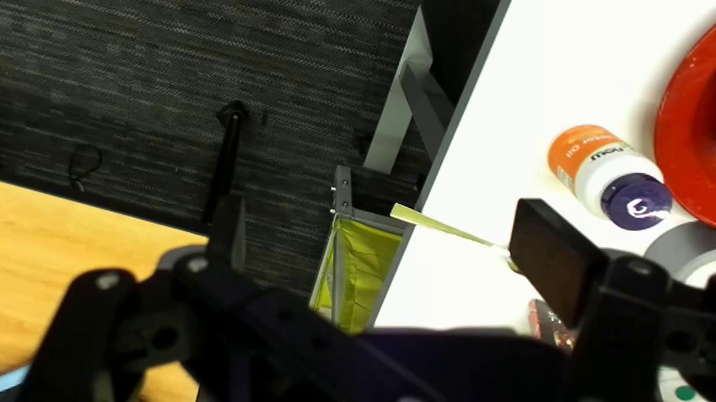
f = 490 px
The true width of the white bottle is 2.5 inches.
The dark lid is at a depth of 16.1 inches.
